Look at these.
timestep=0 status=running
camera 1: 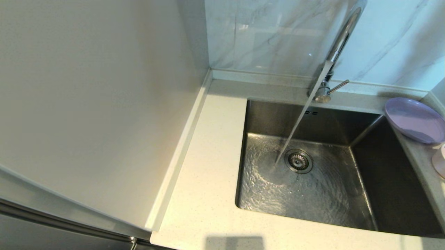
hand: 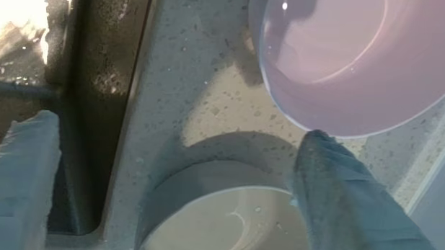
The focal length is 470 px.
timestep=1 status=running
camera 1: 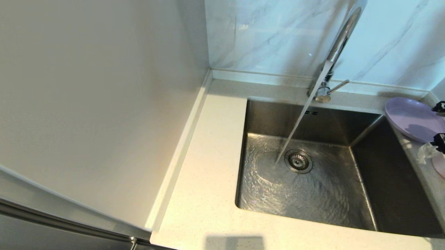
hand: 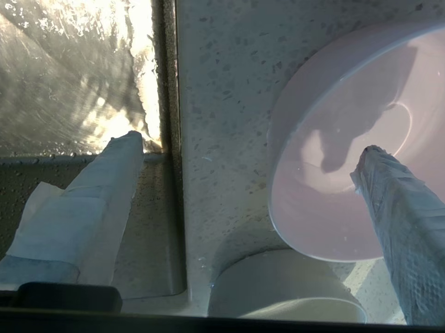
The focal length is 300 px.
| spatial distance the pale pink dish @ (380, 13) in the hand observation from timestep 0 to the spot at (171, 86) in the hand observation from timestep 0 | 0.123 meters |
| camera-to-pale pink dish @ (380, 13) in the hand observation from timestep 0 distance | 0.284 meters |
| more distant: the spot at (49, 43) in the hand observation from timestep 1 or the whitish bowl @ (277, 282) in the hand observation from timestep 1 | the spot at (49, 43) in the hand observation from timestep 1 |
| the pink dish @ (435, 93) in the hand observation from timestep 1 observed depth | 0.154 meters |
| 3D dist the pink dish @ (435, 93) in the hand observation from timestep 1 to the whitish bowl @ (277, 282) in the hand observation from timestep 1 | 0.142 meters |
